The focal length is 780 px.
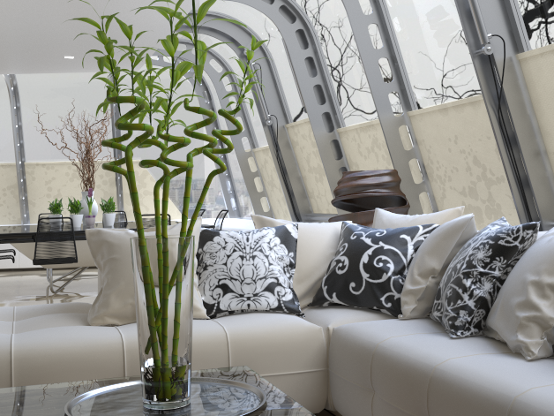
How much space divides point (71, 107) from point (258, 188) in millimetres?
3424

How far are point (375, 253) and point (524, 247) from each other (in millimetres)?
948

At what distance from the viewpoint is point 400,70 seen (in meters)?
6.54

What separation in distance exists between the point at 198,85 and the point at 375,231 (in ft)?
28.0

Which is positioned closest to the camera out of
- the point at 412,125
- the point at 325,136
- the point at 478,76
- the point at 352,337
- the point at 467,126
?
the point at 352,337

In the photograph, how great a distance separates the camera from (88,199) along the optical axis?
32.1 feet

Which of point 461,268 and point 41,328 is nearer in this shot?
point 461,268

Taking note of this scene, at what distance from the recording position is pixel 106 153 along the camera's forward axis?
12.5m

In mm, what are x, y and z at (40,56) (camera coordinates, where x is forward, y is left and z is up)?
(9635, 2966, 1899)

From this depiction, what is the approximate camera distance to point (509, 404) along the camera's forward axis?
2.33 metres

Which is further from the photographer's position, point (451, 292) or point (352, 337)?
point (352, 337)

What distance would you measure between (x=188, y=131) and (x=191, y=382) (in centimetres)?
88

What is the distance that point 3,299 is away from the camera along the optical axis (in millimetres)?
8665

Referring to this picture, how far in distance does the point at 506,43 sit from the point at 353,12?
5.74 ft

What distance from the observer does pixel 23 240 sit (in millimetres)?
8126

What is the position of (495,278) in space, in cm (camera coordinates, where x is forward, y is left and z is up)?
(310, -85, -27)

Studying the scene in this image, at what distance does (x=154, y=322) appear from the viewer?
2.36 m

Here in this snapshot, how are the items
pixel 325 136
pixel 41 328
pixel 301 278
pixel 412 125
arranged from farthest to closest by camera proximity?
pixel 325 136
pixel 412 125
pixel 301 278
pixel 41 328

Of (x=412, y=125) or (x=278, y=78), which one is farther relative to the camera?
(x=278, y=78)

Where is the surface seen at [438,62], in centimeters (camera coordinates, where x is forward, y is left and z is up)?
(601, -124, 112)

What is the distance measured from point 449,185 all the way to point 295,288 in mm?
2677

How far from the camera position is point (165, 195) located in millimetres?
2331

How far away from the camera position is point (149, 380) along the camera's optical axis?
2.38 m
